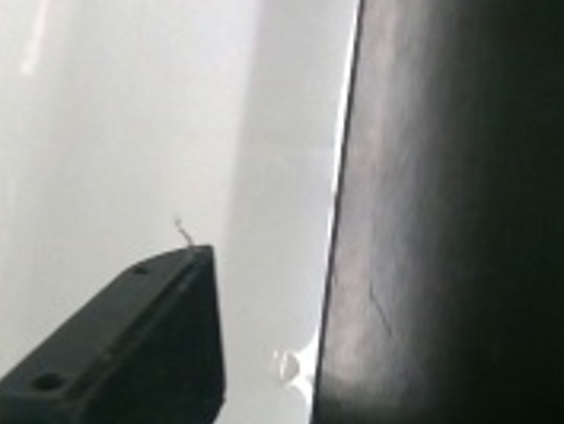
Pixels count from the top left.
whether pixel (463, 148) is farther from the viewer than pixel (23, 231)
No.
How far is it from the black box at pixel (501, 243) over to pixel (377, 189)?
20 mm.
Depth to pixel (380, 400), please.
101 mm.
Distance, pixel (23, 231) to pixel (361, 119)?
111 mm.
